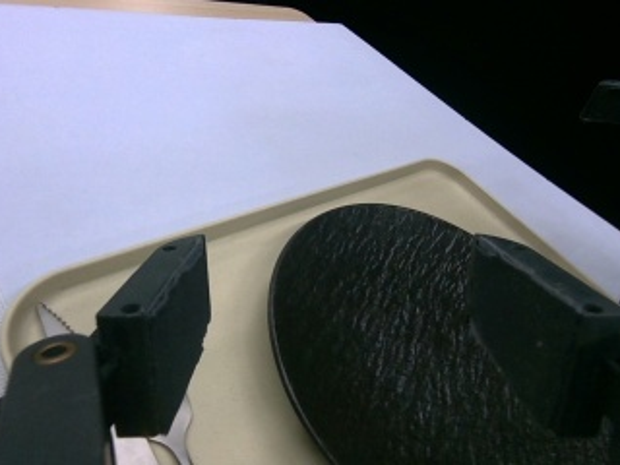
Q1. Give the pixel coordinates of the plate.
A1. (398, 328)

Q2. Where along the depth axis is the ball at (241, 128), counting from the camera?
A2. can't see any ball

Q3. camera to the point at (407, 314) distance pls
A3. around 25.8 cm

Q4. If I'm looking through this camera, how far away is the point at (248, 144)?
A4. around 34.6 cm

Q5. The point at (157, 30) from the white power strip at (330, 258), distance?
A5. not in the image

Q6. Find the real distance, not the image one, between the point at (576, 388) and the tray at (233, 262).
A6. around 20.4 cm

